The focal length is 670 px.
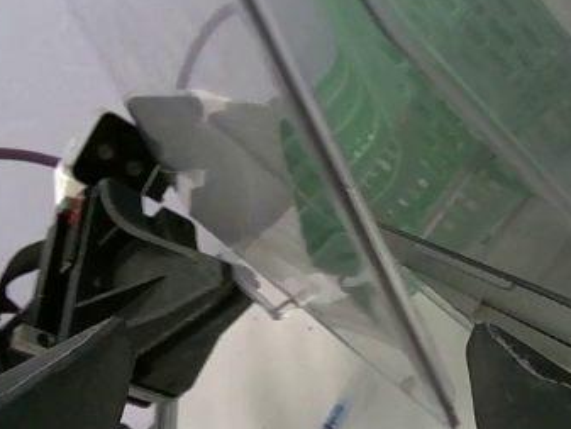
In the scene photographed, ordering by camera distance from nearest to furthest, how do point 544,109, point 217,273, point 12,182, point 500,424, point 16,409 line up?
point 16,409 → point 500,424 → point 217,273 → point 544,109 → point 12,182

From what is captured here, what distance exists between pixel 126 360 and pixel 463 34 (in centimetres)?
37.4

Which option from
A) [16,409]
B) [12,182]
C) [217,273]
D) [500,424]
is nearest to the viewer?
[16,409]

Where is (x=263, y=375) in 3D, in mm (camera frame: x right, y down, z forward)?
(-21, 161, 657)

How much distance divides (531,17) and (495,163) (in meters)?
0.110

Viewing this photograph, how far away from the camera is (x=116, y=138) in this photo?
0.364 meters

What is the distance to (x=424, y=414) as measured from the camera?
453 millimetres

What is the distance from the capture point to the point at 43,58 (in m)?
0.785

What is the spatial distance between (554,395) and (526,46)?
41.1 centimetres

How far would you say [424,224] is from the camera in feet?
1.698

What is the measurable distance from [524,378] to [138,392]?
21.4 centimetres

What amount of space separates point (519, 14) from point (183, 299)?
0.322m

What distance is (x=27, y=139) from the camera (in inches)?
32.39

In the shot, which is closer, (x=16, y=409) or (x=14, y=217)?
(x=16, y=409)

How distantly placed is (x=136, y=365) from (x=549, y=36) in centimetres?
35.8

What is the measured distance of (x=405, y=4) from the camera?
439mm

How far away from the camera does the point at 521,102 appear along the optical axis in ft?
1.554

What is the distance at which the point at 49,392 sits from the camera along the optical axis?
104mm

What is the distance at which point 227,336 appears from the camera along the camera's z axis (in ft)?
2.551

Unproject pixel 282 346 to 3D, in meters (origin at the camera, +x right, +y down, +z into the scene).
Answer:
(-0.003, 0.134, 0.666)

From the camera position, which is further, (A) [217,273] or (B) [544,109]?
(B) [544,109]

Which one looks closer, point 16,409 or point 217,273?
point 16,409

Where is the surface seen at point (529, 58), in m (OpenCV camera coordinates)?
(0.171, -0.109, 0.461)
